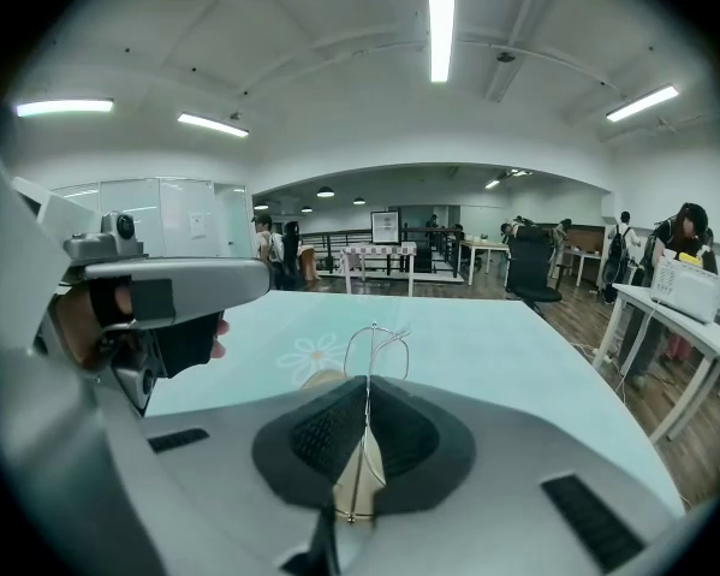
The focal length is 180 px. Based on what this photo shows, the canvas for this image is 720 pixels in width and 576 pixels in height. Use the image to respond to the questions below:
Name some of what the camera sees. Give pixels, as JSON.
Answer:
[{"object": "glasses", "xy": [369, 393]}]

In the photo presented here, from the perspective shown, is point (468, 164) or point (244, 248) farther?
point (244, 248)

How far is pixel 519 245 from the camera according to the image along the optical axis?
5.010 ft

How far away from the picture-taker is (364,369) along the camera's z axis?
1.010 feet

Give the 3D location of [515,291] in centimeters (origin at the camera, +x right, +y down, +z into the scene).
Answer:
(145.8, 3.1, 138.0)

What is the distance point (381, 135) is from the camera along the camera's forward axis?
8.528 feet

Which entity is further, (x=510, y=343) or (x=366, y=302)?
(x=366, y=302)

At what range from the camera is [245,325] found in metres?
0.480

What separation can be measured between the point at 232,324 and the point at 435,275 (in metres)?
3.333

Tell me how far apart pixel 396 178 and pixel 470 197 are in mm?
2224

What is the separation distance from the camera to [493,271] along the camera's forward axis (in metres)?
3.750

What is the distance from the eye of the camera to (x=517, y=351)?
0.287 m

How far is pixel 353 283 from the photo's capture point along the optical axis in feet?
10.916

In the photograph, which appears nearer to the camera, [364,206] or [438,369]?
[438,369]

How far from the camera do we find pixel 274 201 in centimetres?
523.2

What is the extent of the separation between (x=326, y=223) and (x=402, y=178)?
2.555 m

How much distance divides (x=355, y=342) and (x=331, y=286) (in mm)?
2981

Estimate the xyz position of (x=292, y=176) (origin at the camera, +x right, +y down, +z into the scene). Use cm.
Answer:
(-143.6, -235.3, 337.7)
